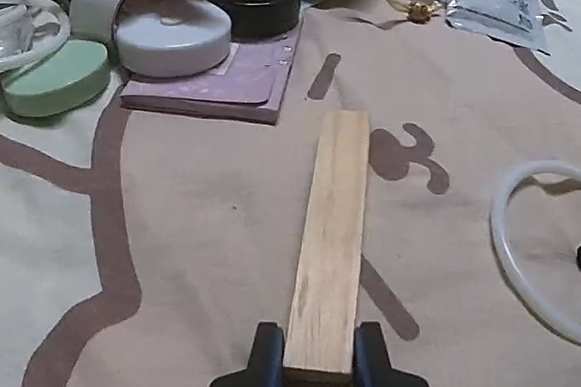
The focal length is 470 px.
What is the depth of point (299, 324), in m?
0.117
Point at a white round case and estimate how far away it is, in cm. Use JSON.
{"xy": [171, 39], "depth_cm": 17.4}
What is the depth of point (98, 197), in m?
0.142
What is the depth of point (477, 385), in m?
0.117
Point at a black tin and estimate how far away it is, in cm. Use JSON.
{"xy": [266, 4], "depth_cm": 20.0}
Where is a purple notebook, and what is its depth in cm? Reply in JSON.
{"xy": [211, 82], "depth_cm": 18.1}
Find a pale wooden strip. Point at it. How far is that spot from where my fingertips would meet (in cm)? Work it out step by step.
Where the fingertips would meet: pixel (314, 341), depth ≈ 13.1 cm
Pale wooden strip: pixel (331, 234), depth ≈ 13.6 cm
Ahead = object depth - fingertip depth = 13.6 - 13.1 = 0.5 cm
Right of the fingertips ≈ 0.5 cm
Down from the fingertips ≈ -3.0 cm
Straight-line distance = √(ahead² + right² + down²) = √(0.5² + 0.5² + (-3.0)²) = 3.1 cm
